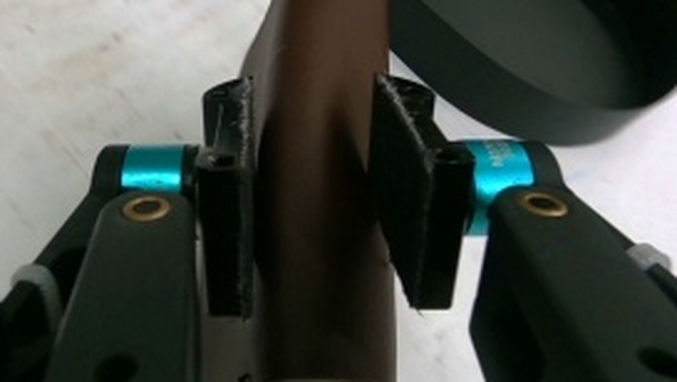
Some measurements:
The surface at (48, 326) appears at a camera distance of 7.1 centimetres.
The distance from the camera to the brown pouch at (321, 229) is 10.0 centimetres.
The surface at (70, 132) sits 16.8 centimetres from the camera.
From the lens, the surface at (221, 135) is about 8.9 centimetres away.
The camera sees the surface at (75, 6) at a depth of 19.0 centimetres.
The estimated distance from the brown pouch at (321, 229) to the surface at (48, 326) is 4.8 centimetres.
